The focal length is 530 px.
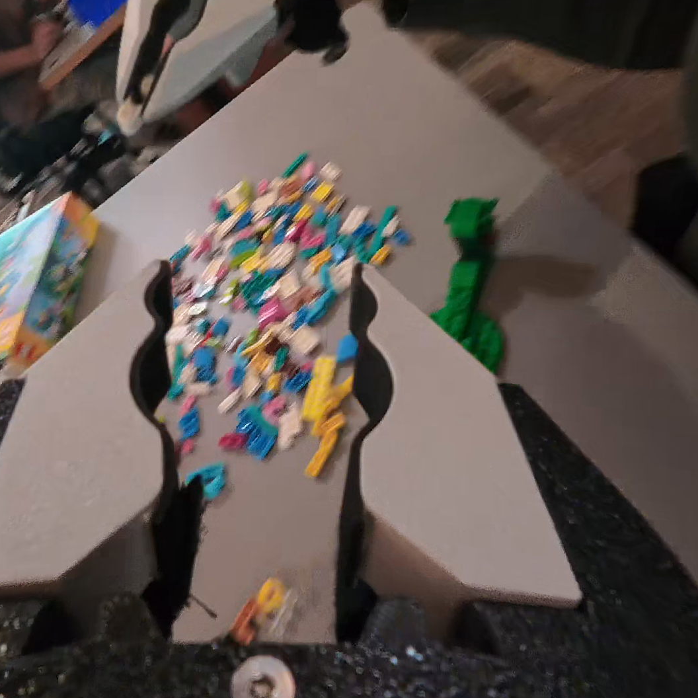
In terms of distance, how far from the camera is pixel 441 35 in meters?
1.700

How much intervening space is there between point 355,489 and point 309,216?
43.3 centimetres

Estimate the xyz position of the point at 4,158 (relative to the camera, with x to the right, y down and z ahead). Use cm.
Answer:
(-132.8, -74.1, 179.8)

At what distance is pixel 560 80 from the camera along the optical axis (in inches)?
55.01

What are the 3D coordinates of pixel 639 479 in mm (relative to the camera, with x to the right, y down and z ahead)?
(131, 59, 285)

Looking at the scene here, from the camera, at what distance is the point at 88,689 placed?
1.88 inches

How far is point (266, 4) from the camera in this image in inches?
7.59

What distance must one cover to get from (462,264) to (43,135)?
2.051m

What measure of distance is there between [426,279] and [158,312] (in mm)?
301

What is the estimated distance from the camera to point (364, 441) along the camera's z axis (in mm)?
84

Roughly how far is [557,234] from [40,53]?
188.6cm

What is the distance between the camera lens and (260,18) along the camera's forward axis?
0.637ft

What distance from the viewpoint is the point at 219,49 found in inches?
7.62

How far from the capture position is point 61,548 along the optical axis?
0.203ft

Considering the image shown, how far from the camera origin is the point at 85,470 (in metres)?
0.071

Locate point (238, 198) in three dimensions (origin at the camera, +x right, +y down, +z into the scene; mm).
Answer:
(-122, -164, 547)
